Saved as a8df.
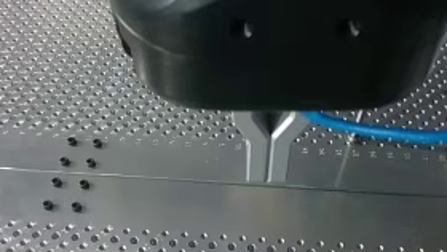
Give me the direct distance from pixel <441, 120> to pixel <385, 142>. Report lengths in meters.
0.086 m
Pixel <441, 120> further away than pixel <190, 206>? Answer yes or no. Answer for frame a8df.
Yes
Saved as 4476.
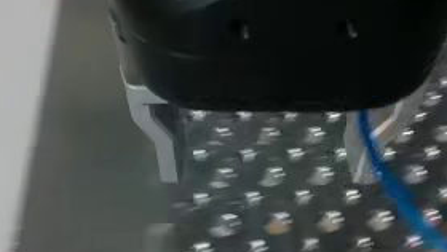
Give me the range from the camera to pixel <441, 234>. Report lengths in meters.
0.186 m
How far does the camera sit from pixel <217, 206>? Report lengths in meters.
0.181 m
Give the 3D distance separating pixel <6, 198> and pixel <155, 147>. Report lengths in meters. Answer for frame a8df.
0.169 m
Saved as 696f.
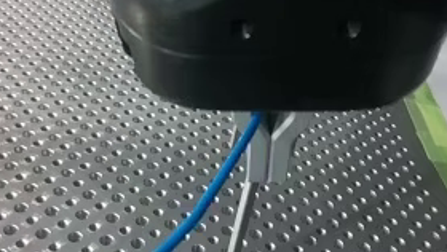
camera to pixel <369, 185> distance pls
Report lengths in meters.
0.405 m
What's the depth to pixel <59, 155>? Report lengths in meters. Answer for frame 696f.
0.375 m
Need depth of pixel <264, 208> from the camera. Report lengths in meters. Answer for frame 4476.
0.183 m
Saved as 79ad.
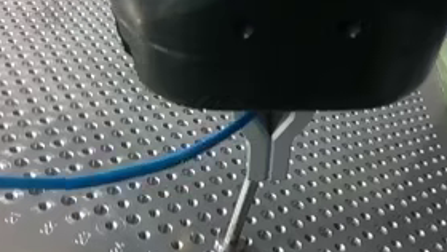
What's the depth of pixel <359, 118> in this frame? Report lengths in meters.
0.471 m
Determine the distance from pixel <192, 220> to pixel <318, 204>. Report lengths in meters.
0.097 m
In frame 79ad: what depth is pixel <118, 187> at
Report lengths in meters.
0.310 m
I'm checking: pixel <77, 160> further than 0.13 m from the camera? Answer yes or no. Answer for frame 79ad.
Yes
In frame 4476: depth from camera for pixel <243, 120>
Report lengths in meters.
0.206 m
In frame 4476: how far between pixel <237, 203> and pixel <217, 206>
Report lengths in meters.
0.008 m
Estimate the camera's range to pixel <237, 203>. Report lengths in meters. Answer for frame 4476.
0.183 m
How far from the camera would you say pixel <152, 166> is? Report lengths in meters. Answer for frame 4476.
0.188 m
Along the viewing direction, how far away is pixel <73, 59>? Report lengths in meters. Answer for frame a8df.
0.684 m
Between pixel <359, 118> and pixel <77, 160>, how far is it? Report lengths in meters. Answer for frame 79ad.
0.275 m
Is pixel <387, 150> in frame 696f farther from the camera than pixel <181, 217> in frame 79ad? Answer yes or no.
Yes
